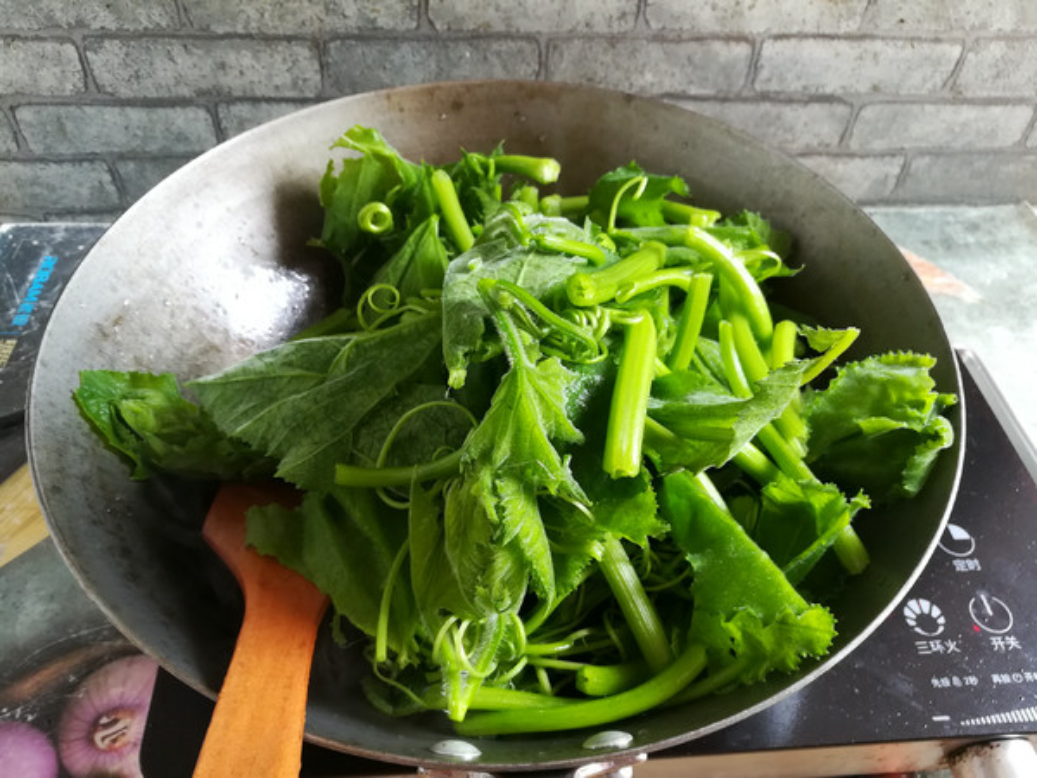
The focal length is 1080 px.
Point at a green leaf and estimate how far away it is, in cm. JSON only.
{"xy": [317, 395], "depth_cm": 37.5}
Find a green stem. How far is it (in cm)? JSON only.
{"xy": [591, 707], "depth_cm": 34.8}
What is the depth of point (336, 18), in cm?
55.5
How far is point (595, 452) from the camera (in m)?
0.34
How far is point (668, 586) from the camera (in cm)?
37.3
